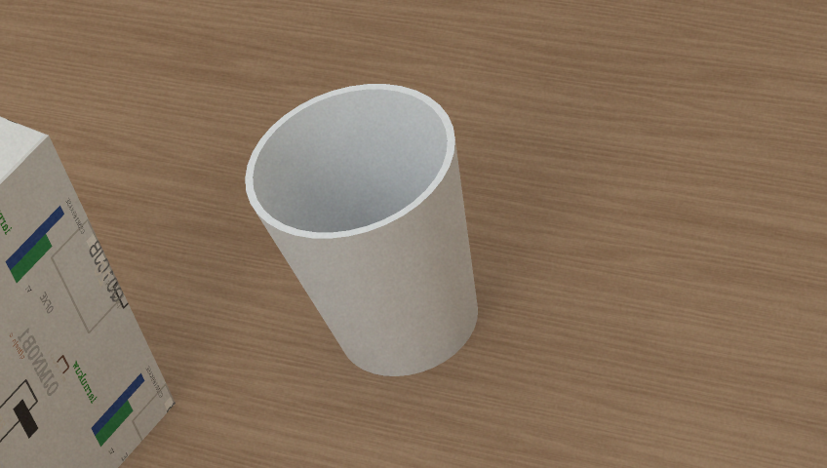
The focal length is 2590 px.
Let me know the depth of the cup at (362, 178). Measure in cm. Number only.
103.0
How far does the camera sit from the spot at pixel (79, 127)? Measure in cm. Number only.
117.7
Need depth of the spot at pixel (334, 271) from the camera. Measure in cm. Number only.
96.9
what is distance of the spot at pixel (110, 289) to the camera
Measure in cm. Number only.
98.9
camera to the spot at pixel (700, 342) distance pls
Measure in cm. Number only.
99.8
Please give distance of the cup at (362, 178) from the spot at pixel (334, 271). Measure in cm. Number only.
7.1
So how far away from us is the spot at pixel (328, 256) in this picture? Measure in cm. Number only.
96.2
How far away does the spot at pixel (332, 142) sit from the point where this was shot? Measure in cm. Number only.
101.7
